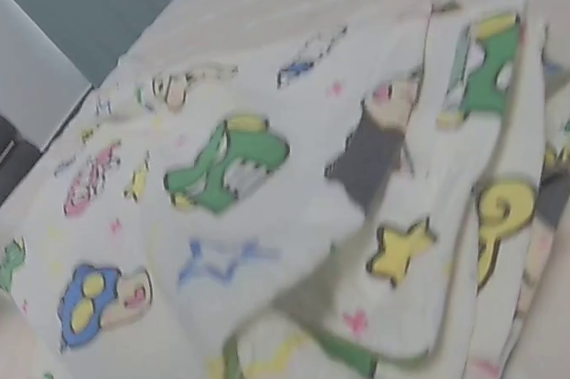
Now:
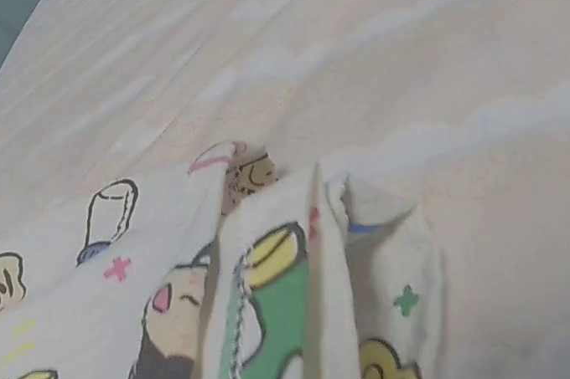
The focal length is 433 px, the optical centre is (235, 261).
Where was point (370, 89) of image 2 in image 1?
[567, 22]
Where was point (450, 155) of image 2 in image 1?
out of view
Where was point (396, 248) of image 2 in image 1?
[566, 96]
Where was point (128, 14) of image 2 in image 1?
out of view
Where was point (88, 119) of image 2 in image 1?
[313, 5]
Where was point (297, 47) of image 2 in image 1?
out of view
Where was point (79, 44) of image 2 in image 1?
out of view
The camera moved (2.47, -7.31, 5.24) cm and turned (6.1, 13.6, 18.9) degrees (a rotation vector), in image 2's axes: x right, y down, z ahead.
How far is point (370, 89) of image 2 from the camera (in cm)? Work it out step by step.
Match in image 1: (567, 22)
Lens distortion: too large to triangulate
Depth ≈ 15.4 cm
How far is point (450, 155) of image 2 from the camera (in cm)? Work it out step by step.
Match in image 1: out of view, so can't triangulate
Depth ≈ 12.4 cm
